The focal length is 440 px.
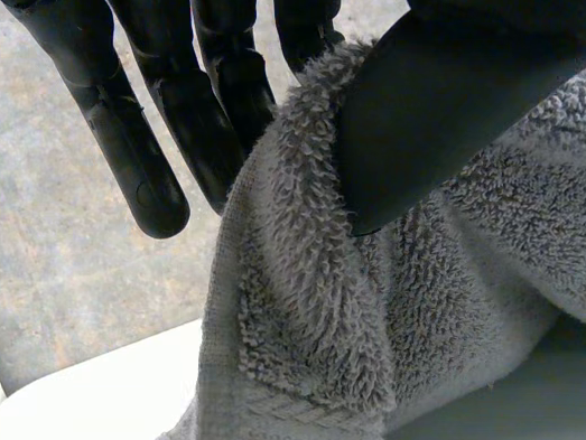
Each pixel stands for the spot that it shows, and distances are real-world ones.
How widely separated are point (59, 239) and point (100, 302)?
11.3 cm

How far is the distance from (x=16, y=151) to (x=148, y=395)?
1.312 feet

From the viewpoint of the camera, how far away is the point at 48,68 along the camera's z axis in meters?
0.622

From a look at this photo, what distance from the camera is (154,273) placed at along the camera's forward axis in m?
0.679

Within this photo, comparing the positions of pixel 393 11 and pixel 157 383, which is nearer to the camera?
pixel 157 383

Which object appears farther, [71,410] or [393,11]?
[393,11]

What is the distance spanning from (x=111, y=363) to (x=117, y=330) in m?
0.064

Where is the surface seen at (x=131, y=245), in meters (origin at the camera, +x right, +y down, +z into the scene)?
(-0.246, 0.040, 0.668)

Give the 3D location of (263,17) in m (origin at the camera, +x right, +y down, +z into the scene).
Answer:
(-0.045, -0.316, 0.683)

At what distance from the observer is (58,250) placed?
2.118ft

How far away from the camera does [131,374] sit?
0.562m

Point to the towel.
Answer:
(378, 321)

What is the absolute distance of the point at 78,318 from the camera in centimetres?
66.0

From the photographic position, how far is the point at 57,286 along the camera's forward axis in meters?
0.649

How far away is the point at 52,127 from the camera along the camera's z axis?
2.063 ft

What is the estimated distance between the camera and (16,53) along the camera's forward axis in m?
0.611

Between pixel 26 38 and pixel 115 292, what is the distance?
387 millimetres
